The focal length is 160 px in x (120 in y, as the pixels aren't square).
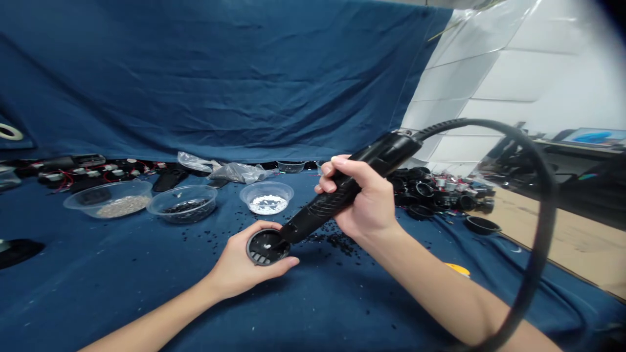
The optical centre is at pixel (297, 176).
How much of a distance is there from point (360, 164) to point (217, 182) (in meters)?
0.549

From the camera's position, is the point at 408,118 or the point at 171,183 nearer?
the point at 171,183

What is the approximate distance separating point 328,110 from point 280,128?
19.5cm

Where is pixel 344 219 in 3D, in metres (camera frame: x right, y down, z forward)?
(0.050, 0.061, 0.168)

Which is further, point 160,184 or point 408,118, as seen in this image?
point 408,118

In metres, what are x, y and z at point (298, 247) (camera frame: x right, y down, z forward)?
(0.000, 0.194, 0.320)

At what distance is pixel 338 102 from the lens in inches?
21.70

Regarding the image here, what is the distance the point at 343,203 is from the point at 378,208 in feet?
0.145

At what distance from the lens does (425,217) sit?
416 millimetres

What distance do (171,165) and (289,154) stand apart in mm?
465

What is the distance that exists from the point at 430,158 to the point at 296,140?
505mm

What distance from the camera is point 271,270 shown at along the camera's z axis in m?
0.189

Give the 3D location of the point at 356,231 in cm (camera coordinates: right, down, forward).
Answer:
(5.8, 7.4, 15.9)

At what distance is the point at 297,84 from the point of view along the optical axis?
0.502m

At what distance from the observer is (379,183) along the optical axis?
12.9cm

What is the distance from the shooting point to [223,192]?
1.633 feet

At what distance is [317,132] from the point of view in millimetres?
633

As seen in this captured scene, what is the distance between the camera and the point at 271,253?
218 mm

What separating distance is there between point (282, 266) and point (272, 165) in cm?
54.8

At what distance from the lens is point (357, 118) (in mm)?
601
